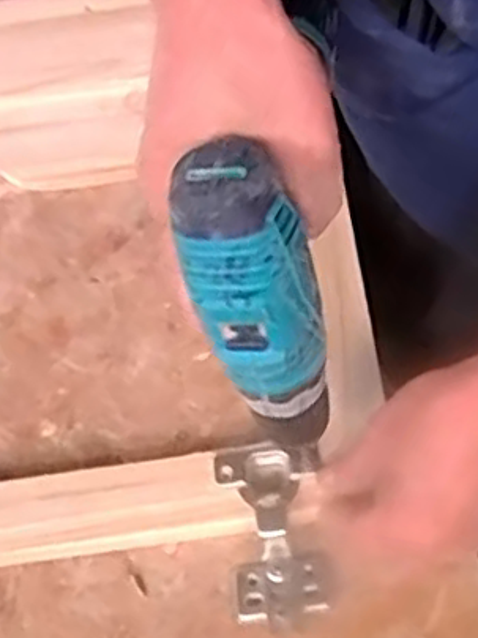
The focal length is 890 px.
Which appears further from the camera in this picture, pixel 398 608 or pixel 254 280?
pixel 398 608

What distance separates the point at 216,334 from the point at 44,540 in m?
0.217

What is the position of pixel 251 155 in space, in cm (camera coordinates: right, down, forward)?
(0.5, -6.1, 33.0)

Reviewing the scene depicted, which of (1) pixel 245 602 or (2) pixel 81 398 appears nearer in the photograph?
(1) pixel 245 602

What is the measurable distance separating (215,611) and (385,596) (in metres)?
0.094

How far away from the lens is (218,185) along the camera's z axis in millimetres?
325

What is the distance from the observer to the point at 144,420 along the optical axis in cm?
57.6

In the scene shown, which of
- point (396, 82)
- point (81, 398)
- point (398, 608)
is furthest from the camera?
point (81, 398)

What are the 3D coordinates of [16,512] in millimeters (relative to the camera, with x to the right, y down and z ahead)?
(-129, 112, 523)

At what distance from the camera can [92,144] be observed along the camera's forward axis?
2.265ft

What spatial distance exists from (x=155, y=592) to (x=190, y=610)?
2.4cm

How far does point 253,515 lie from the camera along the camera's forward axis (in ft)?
1.660

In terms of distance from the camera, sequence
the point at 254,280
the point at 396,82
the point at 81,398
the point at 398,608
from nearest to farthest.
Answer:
the point at 254,280, the point at 396,82, the point at 398,608, the point at 81,398

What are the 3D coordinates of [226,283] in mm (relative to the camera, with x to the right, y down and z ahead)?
(-5, -13, 339)

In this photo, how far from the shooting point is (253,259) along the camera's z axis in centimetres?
33.2

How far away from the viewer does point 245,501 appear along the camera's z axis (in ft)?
1.666

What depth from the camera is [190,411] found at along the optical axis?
57.5 cm

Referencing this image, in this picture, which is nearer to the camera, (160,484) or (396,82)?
(396,82)

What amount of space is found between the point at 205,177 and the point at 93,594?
11.39 inches

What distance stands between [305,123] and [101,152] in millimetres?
366

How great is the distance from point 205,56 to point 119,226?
317 mm

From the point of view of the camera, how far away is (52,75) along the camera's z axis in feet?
2.360

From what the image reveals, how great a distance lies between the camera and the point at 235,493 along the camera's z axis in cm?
51.0
